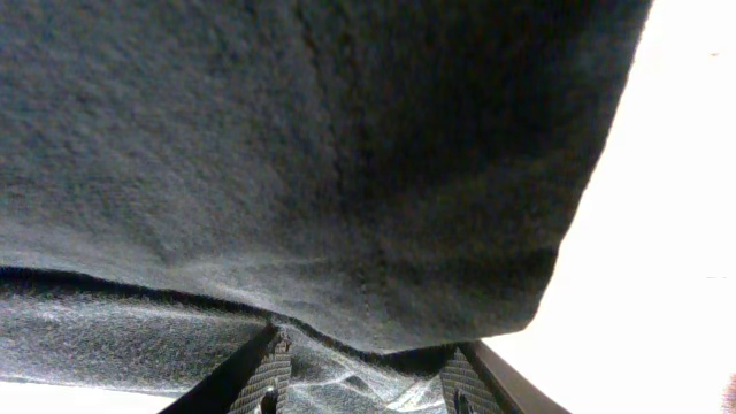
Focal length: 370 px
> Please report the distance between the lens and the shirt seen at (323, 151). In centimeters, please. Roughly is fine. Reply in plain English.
Its depth is about 6 cm.
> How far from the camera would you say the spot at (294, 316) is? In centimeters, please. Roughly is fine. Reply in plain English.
Depth: 9 cm.
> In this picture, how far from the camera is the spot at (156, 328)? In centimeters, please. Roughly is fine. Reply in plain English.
Approximately 9 cm.
